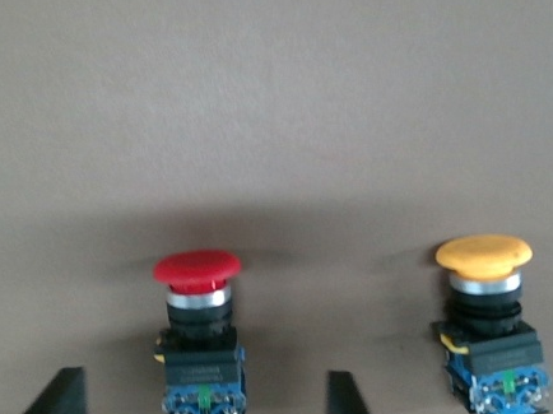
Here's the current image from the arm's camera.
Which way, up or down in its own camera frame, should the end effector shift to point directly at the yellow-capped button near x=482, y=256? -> Move up in the image.
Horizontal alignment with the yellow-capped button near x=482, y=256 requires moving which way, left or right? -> Should be right.
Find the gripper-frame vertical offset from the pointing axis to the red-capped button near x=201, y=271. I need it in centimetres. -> Offset is 2.8 cm up.
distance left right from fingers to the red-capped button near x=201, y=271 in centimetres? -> 0.6 cm to the left, roughly.
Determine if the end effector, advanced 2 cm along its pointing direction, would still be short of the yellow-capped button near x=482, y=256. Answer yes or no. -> Yes
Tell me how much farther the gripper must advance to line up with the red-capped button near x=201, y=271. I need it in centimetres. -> The red-capped button near x=201, y=271 is 5.2 cm ahead.
